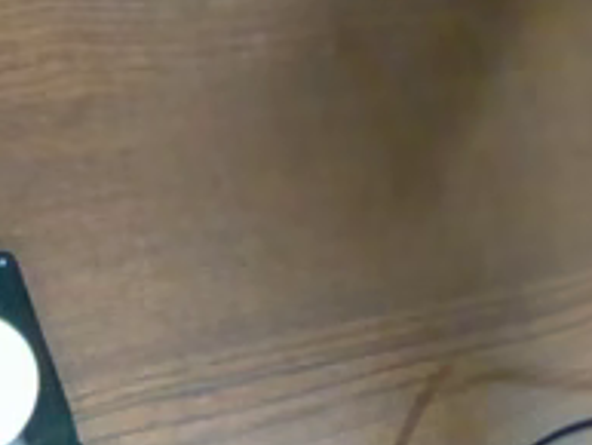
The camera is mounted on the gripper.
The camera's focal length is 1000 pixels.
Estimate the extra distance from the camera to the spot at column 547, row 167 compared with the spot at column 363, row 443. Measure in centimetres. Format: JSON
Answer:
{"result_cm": 8.7}
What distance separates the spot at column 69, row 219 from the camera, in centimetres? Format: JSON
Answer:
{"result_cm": 43.4}
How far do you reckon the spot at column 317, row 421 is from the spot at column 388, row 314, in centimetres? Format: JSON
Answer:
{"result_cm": 6.6}
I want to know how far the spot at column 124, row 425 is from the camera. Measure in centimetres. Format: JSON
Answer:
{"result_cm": 43.2}
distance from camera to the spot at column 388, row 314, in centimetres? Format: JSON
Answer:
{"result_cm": 50.9}
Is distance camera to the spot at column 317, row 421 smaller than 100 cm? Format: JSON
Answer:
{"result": true}
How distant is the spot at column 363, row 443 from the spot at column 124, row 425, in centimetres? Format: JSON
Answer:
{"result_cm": 12.0}
